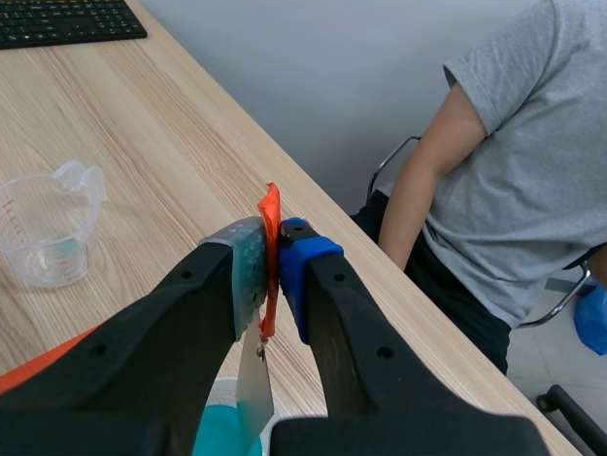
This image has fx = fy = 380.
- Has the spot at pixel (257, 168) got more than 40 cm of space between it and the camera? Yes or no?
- yes
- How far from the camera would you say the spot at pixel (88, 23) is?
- 65.9 cm
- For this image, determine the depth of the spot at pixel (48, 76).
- 57.5 cm
